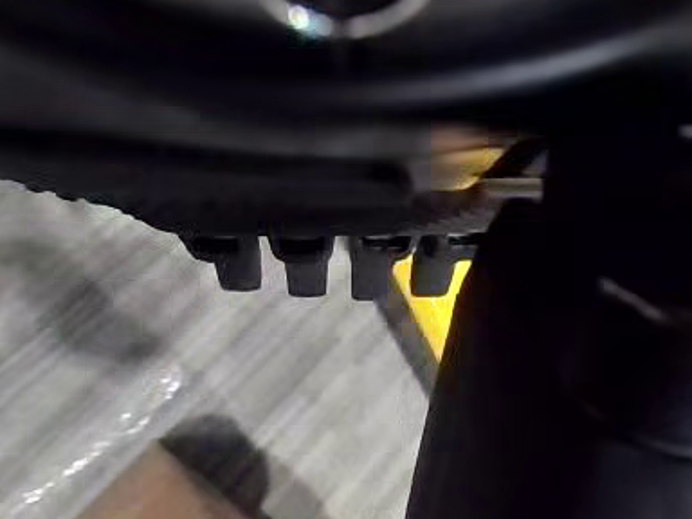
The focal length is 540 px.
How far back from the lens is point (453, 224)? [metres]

0.083 metres.

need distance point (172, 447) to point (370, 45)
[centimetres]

78.6 centimetres.

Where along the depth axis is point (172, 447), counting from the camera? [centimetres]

73.5 centimetres.

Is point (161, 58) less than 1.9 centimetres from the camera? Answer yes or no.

No.

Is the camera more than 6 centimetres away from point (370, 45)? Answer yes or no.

No.

